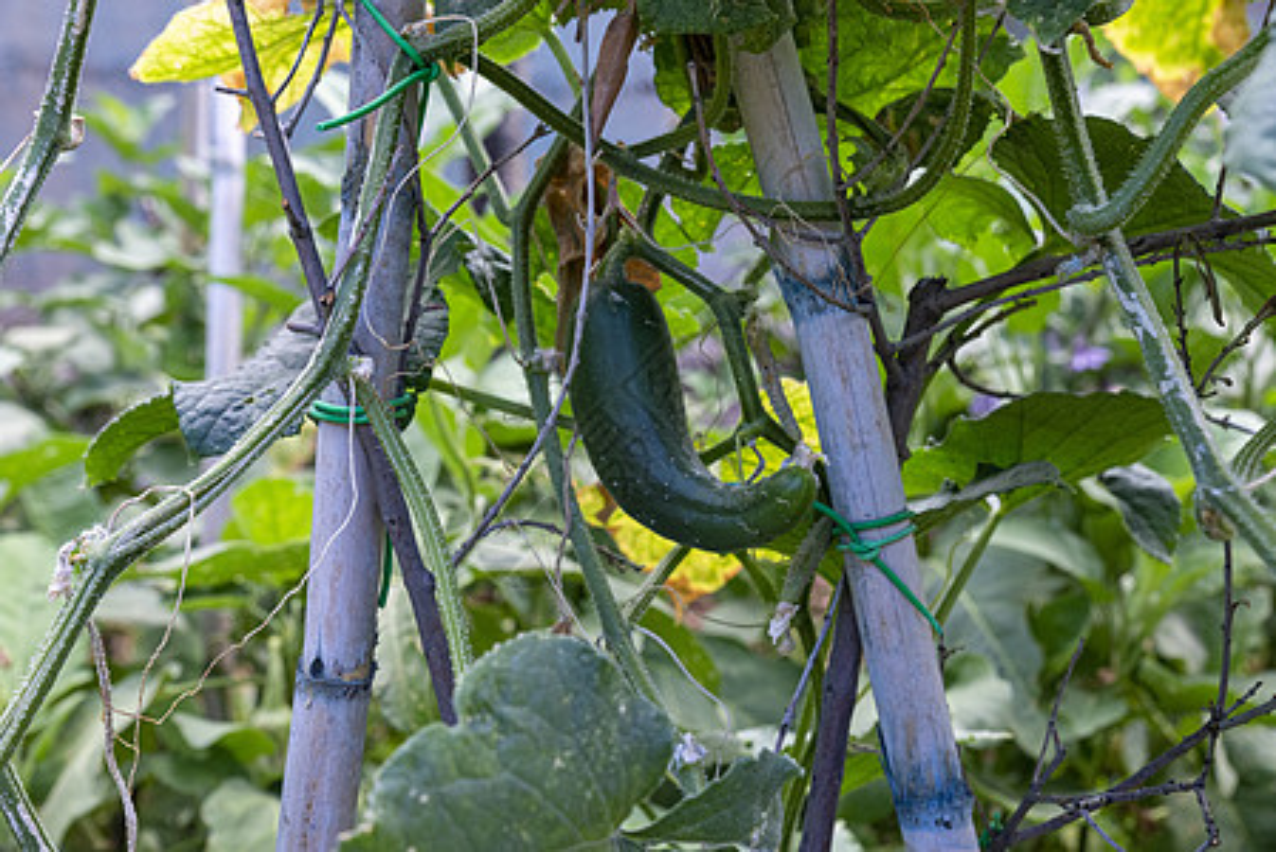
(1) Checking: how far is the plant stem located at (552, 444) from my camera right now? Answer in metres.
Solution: It's about 0.845 metres away.
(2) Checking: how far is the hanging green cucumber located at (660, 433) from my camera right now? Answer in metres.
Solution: It's about 0.811 metres away.
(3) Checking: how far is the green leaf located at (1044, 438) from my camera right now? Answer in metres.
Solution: It's about 0.957 metres away.
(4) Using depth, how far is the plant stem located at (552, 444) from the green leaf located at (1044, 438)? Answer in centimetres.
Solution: Best guess: 26.8 centimetres.
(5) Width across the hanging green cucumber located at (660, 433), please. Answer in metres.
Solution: Approximately 0.045 metres.
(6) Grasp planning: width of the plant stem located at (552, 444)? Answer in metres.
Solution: That'd be about 0.009 metres.
